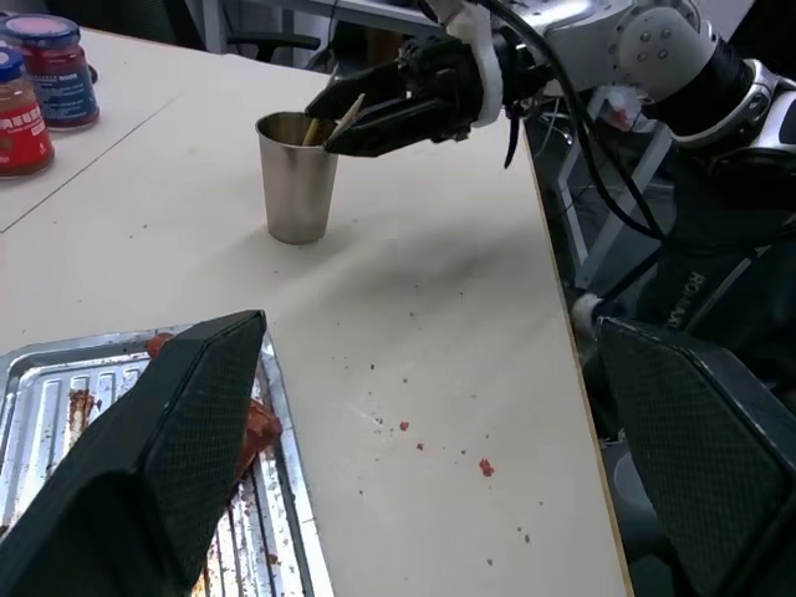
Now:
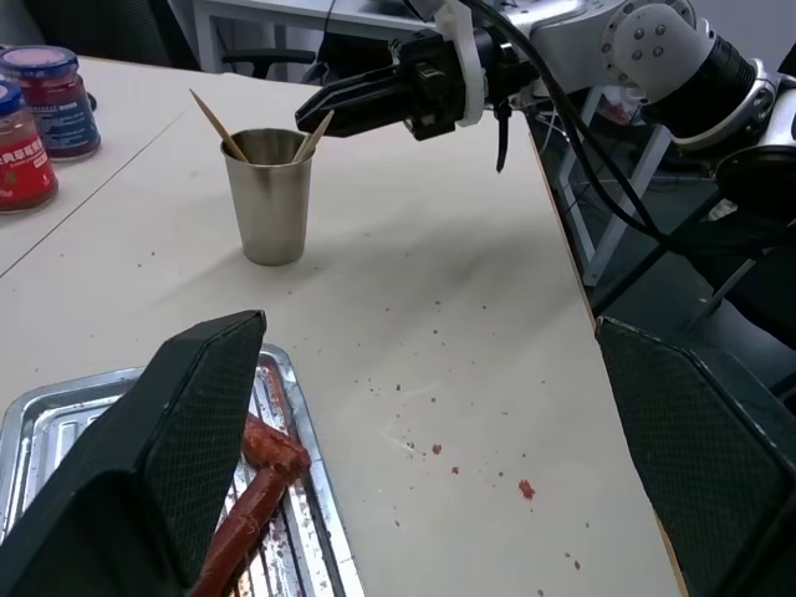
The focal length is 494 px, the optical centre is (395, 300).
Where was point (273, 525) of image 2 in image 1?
[242, 486]
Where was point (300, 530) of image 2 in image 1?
[267, 492]
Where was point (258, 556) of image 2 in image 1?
[225, 514]
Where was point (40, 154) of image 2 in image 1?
[38, 123]
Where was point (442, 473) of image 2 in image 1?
[407, 448]
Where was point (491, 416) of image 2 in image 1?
[460, 398]
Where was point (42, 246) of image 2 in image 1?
[37, 213]
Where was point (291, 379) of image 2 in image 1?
[269, 352]
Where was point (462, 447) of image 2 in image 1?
[428, 425]
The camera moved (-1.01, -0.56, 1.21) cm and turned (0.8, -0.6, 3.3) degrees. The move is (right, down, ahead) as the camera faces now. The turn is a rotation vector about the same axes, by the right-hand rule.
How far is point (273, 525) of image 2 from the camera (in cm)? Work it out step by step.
Same point in image 1: (242, 486)
Lens distortion: small
Without the rotation = (242, 486) rotated by (-0.8, 0.6, -3.3) degrees = (258, 502)
Shift in y = 502 - 525 = -23 px
Pixels from centre = 502 - 300 = 202 px
Depth = (focal length × move down - pixels from centre × move ahead) / shift = (494 × (-0.56) - 202 × 1.21) / (-23) = (-276.64 - 244.42) / (-23) = -521.06 / (-23) = 22.7 cm
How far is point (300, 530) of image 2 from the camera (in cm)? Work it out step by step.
Same point in image 1: (267, 492)
Lens distortion: small
Without the rotation = (267, 492) rotated by (-0.8, 0.6, -3.3) degrees = (283, 506)
Shift in y = 506 - 530 = -24 px
Pixels from centre = 506 - 300 = 206 px
Depth = (focal length × move down - pixels from centre × move ahead) / shift = (494 × (-0.56) - 206 × 1.21) / (-24) = (-276.64 - 249.26) / (-24) = -525.9 / (-24) = 21.9 cm
